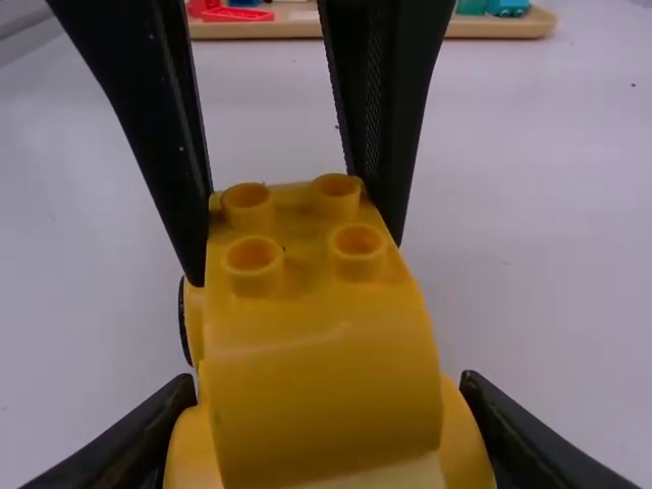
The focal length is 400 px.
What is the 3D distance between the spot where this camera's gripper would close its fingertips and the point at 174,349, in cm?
5.5

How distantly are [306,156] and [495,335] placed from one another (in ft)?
0.430

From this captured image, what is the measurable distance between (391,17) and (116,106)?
0.045 m

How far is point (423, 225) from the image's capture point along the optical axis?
16.6 cm

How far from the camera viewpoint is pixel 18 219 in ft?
0.564

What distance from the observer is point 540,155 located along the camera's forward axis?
21.1cm

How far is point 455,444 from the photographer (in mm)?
70

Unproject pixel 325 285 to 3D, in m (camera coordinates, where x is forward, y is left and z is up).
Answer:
(0.062, 0.000, -0.006)

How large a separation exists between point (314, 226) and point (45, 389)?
0.097 m

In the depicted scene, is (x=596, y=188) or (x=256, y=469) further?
(x=596, y=188)

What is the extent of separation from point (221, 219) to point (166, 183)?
13 mm

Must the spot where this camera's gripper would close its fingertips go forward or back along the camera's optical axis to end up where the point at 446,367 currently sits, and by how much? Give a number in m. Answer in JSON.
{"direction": "forward", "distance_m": 0.022}

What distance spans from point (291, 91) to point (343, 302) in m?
0.252

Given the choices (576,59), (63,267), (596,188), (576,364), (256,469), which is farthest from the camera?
(576,59)

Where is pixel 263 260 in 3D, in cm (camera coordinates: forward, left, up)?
(6.5, 1.0, -0.2)

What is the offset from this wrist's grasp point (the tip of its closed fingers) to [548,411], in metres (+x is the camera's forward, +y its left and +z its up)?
(0.011, -0.059, -0.009)

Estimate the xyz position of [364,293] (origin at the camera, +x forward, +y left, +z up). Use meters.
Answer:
(0.061, -0.006, -0.007)

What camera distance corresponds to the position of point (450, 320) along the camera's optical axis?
0.425 ft

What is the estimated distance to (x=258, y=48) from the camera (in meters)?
0.359

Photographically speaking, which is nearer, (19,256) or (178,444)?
(178,444)

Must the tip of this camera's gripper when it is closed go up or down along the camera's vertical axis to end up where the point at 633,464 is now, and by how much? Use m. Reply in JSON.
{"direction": "down", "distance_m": 0.017}

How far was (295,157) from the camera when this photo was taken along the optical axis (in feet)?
0.687

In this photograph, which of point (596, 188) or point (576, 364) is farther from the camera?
point (596, 188)

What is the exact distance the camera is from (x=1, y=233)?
16.5cm

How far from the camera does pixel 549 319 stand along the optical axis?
0.425 ft

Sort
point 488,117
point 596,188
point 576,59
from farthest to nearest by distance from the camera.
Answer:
point 576,59
point 488,117
point 596,188

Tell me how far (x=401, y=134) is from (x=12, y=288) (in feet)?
0.486
